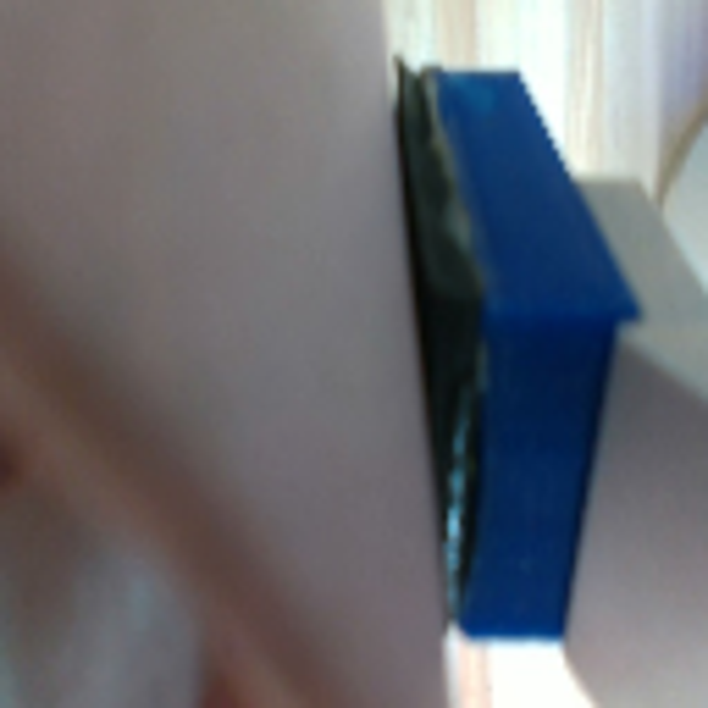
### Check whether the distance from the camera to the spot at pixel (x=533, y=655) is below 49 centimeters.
nope

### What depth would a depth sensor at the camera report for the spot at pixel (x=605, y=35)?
52.2 centimeters

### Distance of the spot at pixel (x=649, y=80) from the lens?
53.0 centimeters

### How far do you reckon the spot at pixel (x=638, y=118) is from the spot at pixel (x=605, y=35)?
5.5 centimeters

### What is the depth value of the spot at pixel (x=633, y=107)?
53.3 centimeters

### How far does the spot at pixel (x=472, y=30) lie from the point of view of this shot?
51.4 centimeters

